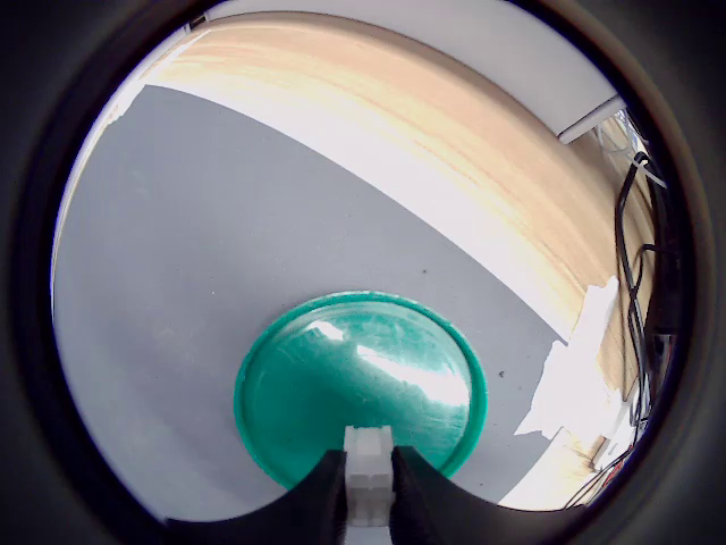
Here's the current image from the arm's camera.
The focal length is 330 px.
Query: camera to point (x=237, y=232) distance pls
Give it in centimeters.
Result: around 10.2 cm
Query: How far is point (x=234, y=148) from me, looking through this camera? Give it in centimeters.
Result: around 10.4 cm
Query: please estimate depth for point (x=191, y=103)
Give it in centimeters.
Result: around 10.4 cm
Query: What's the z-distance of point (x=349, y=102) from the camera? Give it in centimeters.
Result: around 10.9 cm
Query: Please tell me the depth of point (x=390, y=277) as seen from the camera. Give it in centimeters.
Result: around 10.4 cm
